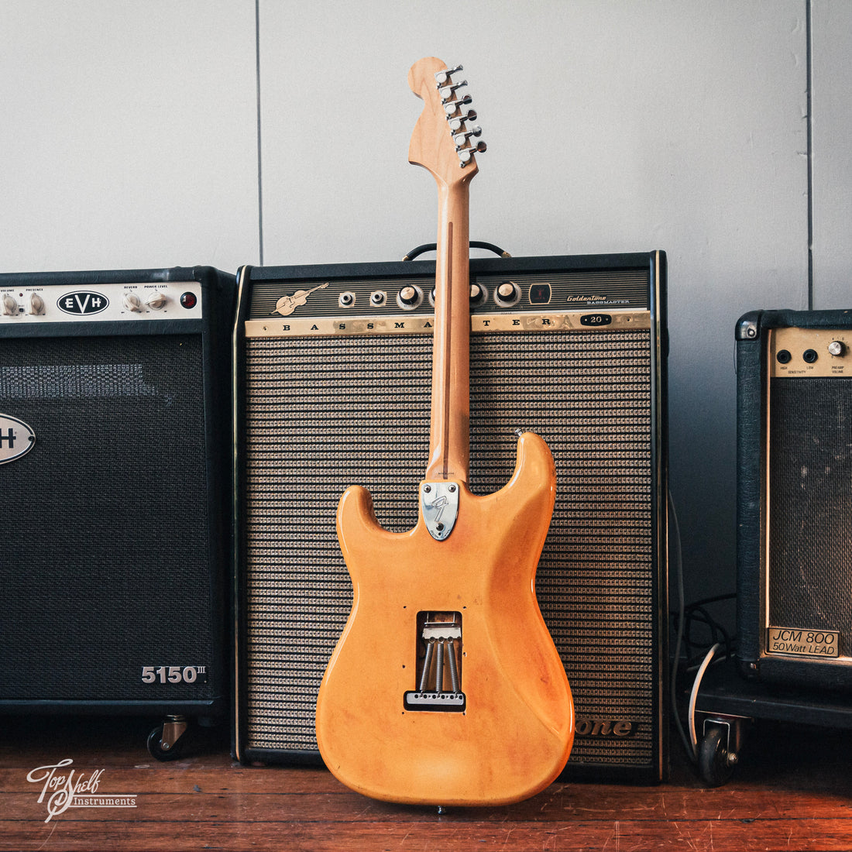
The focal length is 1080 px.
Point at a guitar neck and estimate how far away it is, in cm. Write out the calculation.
Position in the image: (451, 338)
Edges: (446, 479), (457, 167)
Apparent size = sqrt((457 - 446)^2 + (479 - 167)^2) = 312 px
Physical size: about 41.2 cm
Depth = focal length * physical size / apparent size = 1080 * 41.2 / 312 = 142.6 cm
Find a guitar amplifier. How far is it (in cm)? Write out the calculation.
Position in the image: (378, 440)
Edges: (238, 397), (664, 542)
Apparent size = sqrt((664 - 238)^2 + (542 - 397)^2) = 450 px
Physical size: about 61.0 cm
Depth = focal length * physical size / apparent size = 1080 * 61.0 / 450 = 146.4 cm
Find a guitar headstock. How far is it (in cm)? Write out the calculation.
Position in the image: (444, 122)
Edges: (432, 56), (454, 180)
Apparent size = sqrt((454 - 432)^2 + (180 - 56)^2) = 126 px
Physical size: about 17.5 cm
Depth = focal length * physical size / apparent size = 1080 * 17.5 / 126 = 150.0 cm
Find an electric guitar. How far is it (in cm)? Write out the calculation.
Position in the image: (449, 574)
Edges: (444, 804), (454, 68)
Apparent size = sqrt((454 - 444)^2 + (804 - 68)^2) = 736 px
Physical size: about 91.2 cm
Depth = focal length * physical size / apparent size = 1080 * 91.2 / 736 = 133.8 cm
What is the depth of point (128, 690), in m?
1.49
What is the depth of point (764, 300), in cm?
177.3
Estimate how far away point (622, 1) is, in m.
1.81
